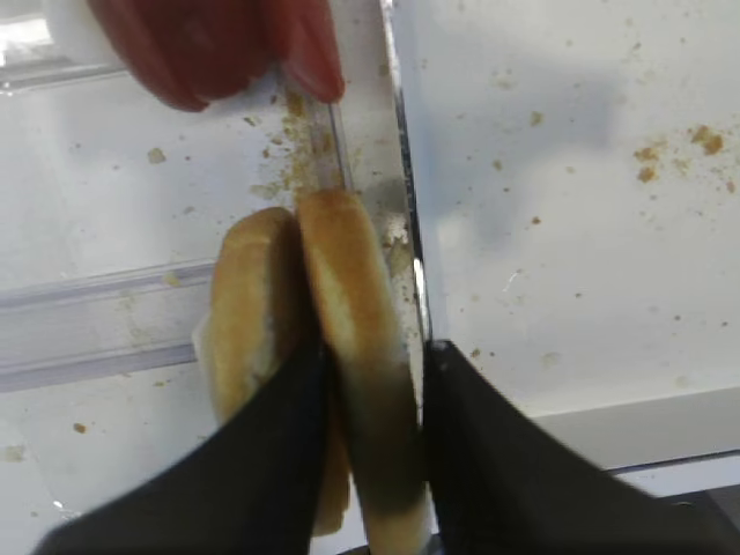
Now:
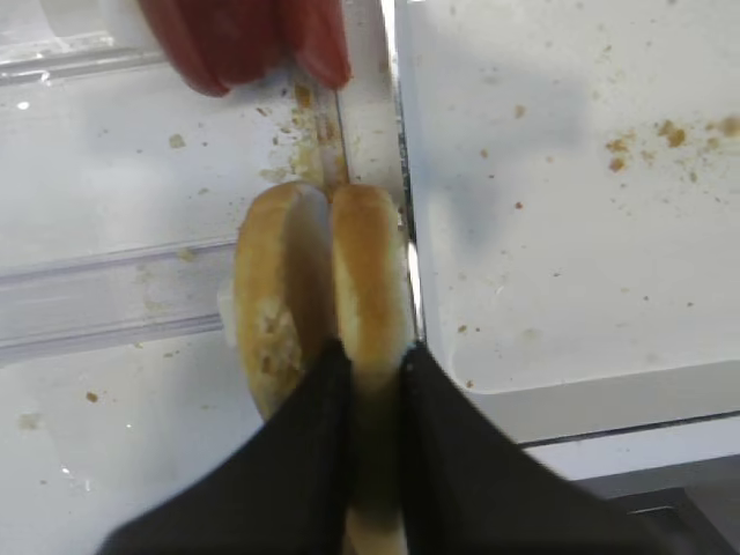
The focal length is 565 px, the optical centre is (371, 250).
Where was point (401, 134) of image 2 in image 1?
[405, 150]
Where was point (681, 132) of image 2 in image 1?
[718, 138]
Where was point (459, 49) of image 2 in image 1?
[469, 49]
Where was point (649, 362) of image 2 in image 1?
[678, 386]
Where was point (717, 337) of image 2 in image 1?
out of view
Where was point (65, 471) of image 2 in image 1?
[56, 503]
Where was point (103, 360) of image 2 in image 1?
[88, 389]
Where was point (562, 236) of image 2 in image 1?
[584, 253]
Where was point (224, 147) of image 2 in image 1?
[210, 162]
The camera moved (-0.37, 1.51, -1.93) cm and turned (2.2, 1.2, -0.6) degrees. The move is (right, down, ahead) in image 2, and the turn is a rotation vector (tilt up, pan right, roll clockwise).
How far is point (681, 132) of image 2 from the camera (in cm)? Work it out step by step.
Same point in image 1: (718, 138)
Lens distortion: small
Without the rotation = (718, 138) rotated by (-2.2, -1.2, 0.6) degrees = (701, 165)
Parallax in y = 165 - 132 = 33 px
Pixels from centre = 165 - 250 = -85 px
Depth = (focal length · move down - pixels from centre · move ahead) / parallax = (565 · 1.51 - (-85) · (-1.93)) / 33 = (853.15 - 164.05) / 33 = 689.1 / 33 = 20.9 cm
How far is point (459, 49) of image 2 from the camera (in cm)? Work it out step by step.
Same point in image 1: (469, 49)
Lens distortion: small
Without the rotation = (469, 49) rotated by (-2.2, -1.2, 0.6) degrees = (458, 75)
Parallax in y = 75 - 49 = 26 px
Pixels from centre = 75 - 250 = -175 px
Depth = (focal length · move down - pixels from centre · move ahead) / parallax = (565 · 1.51 - (-175) · (-1.93)) / 26 = (853.15 - 337.75) / 26 = 515.4 / 26 = 19.8 cm
